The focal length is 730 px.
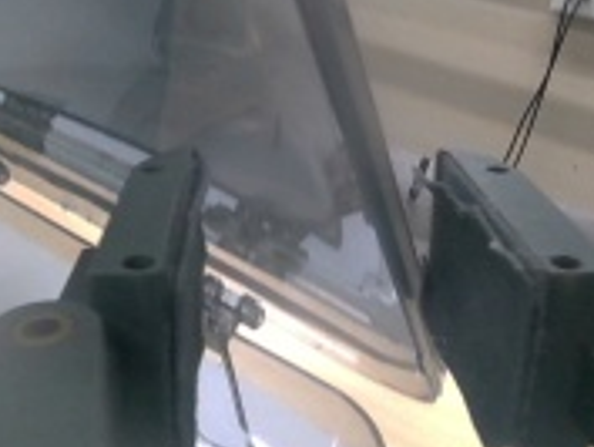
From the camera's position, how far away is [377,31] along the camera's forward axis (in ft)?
4.63

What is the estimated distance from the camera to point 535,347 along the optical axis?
0.246 ft

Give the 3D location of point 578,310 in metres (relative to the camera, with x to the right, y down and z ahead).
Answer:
(0.028, 0.008, 0.074)

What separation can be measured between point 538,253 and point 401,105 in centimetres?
141.2

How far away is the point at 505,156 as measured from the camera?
1373 millimetres

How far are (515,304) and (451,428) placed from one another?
0.25 metres

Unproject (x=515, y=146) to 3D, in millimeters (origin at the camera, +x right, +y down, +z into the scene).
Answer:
(396, -143, 1347)

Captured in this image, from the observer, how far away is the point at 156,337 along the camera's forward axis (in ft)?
0.24

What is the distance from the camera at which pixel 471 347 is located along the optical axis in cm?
8.7

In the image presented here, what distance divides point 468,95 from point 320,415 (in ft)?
4.18

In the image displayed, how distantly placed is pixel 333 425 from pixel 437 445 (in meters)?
0.16

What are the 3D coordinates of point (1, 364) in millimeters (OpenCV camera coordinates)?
(-25, 12, 61)

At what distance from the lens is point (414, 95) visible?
1.43 meters

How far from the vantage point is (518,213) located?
0.09 metres

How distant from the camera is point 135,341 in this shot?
0.07 meters

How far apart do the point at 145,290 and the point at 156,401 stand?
0.01m

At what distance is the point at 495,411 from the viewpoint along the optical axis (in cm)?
8.3
